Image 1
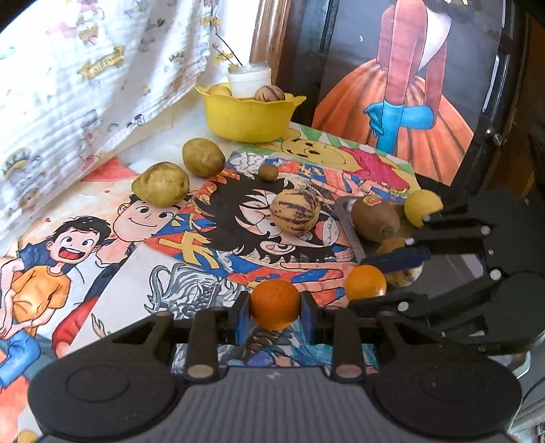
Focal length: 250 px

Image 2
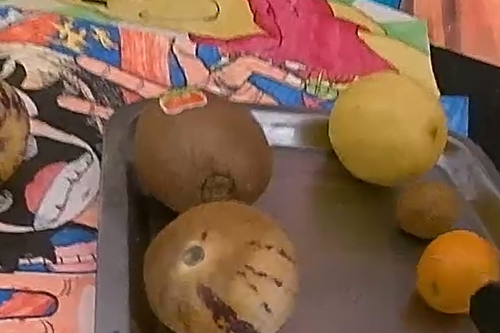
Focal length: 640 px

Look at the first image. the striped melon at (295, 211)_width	2.1 inches
